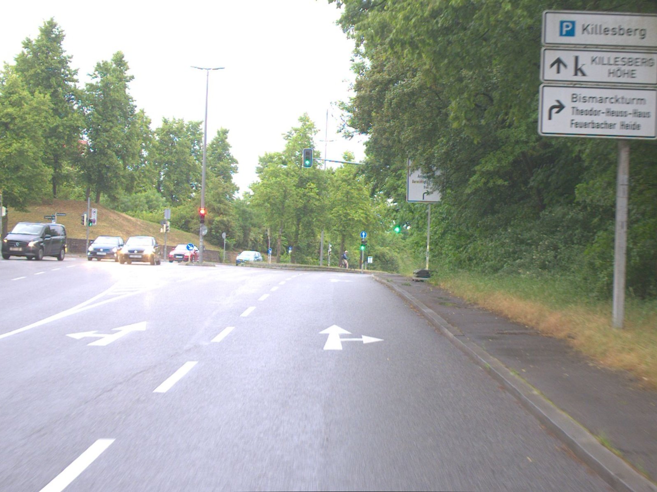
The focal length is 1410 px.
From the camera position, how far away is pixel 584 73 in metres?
17.5

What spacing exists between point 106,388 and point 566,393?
4228 mm

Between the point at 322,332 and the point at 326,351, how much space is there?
2782 mm

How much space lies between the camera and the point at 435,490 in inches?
324

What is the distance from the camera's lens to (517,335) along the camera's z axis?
1936 centimetres

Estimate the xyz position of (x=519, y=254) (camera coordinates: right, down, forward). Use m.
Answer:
(4.50, 0.20, 33.06)

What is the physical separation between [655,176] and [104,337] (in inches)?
318

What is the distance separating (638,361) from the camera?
47.2 ft

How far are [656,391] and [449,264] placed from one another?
3454 centimetres

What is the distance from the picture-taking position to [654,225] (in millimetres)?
24225

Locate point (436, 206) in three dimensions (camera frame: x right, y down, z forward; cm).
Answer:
(408, -147, 5324)

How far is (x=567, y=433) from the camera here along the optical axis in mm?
10133

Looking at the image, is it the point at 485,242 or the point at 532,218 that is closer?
the point at 532,218

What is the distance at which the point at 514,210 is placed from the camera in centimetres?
3525

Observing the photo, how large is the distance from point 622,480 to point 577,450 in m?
1.52

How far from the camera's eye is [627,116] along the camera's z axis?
57.4 ft

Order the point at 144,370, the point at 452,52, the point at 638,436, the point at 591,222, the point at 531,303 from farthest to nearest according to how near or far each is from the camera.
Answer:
the point at 591,222
the point at 531,303
the point at 452,52
the point at 144,370
the point at 638,436

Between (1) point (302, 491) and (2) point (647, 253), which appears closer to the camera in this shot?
(1) point (302, 491)

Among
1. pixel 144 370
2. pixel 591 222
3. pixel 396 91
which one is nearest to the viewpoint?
pixel 144 370

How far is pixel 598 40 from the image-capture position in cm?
1749

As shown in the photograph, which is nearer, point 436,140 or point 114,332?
point 114,332

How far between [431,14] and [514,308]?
25.2ft

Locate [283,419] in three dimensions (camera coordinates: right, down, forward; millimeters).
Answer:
(-362, 1373, 11208)
